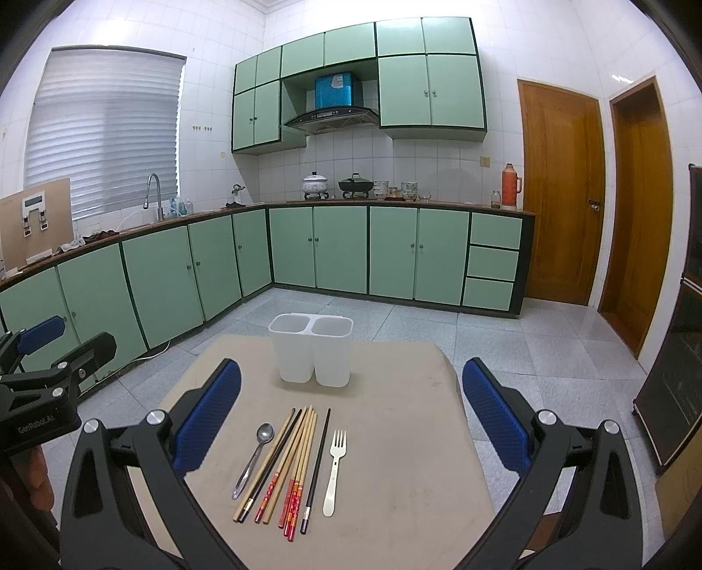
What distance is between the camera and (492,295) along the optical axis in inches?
69.96

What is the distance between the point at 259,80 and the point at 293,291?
84.26 inches

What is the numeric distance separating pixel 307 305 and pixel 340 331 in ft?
5.361

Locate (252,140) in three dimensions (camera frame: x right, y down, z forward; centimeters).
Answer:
(-95.7, -140.6, 218.8)

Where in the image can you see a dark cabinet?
(676, 368)

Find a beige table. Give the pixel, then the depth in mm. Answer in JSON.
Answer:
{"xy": [395, 461], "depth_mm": 335}

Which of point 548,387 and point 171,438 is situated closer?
point 171,438

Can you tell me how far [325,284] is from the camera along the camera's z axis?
228.9 cm

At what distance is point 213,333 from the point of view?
166.6 centimetres

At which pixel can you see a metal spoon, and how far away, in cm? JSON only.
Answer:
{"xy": [265, 434], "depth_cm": 37.5}

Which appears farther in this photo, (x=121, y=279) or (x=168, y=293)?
(x=168, y=293)

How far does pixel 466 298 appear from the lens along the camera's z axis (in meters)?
1.862

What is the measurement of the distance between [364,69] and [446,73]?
74.1 cm

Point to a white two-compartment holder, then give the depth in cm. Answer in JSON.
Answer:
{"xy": [313, 355], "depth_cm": 48.9}

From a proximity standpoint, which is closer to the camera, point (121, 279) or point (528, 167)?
point (121, 279)

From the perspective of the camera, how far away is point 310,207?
209.4 cm

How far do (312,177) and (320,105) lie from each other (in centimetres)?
69.9

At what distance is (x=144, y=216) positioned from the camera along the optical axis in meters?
1.586

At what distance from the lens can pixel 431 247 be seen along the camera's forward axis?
1.844 meters

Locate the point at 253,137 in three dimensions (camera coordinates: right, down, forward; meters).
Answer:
(-0.940, -1.439, 2.167)

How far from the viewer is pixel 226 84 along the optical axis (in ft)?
6.455

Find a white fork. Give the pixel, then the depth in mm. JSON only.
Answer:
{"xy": [334, 465], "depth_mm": 328}
